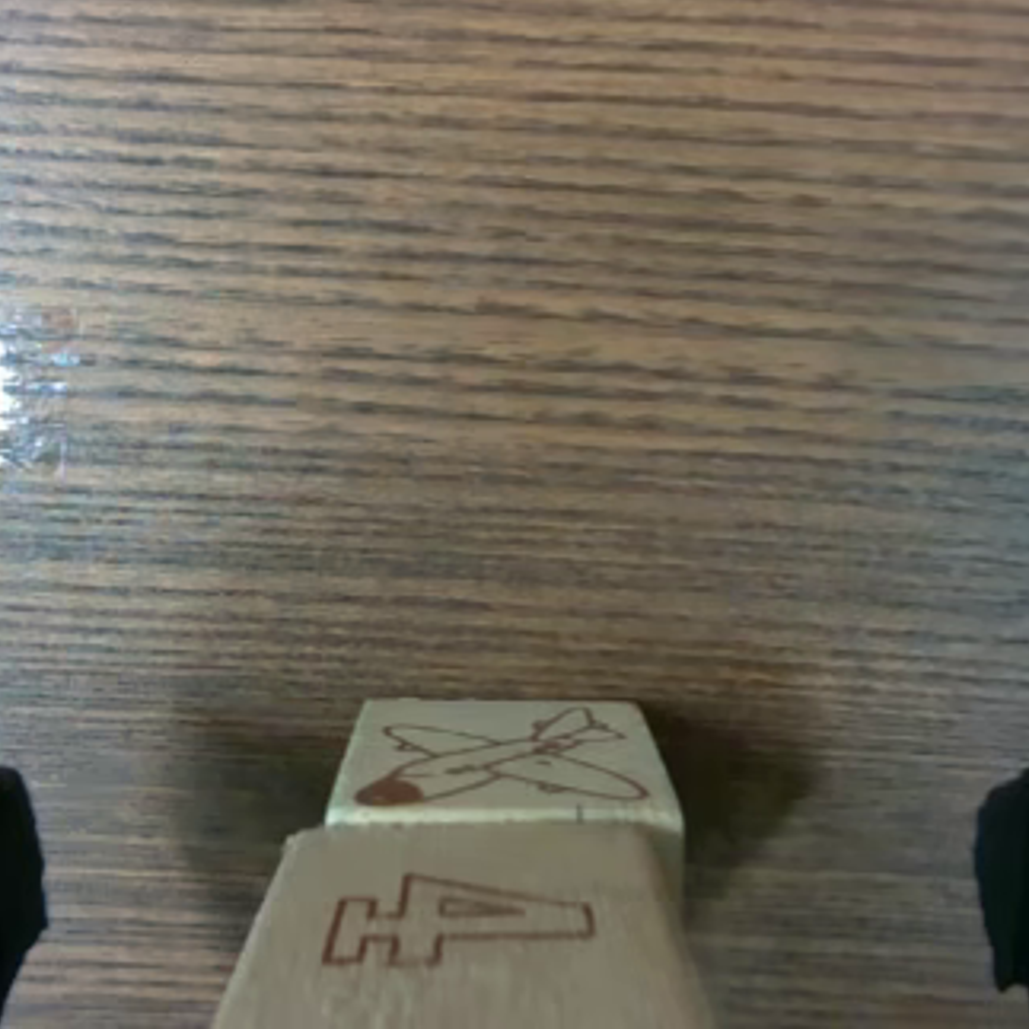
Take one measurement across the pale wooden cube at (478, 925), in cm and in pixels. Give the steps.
Real size ≈ 3.1 cm
Edges: (256, 925), (676, 925)
Size in the image = 676 - 256 = 420 px
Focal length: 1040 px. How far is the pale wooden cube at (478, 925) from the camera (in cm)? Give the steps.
Distance = focal length * real size / size in the image = 1040 * 3.1 / 420 = 7.7 cm
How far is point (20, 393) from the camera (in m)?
0.112
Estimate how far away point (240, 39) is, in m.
0.109
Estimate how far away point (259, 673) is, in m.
0.115
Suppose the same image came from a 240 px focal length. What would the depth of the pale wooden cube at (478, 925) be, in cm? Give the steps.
Distance = focal length * real size / size in the image = 240 * 3.1 / 420 = 1.8 cm
